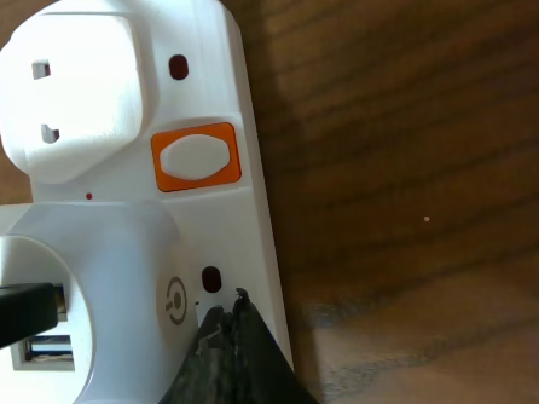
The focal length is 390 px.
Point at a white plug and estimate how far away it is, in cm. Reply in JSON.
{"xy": [74, 96], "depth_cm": 10.5}
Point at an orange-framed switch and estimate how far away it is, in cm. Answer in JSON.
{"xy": [193, 159], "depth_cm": 10.1}
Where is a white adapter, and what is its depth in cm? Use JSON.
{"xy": [12, 277], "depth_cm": 7.5}
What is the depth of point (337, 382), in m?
0.114
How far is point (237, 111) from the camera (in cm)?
10.2
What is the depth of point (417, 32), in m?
0.104
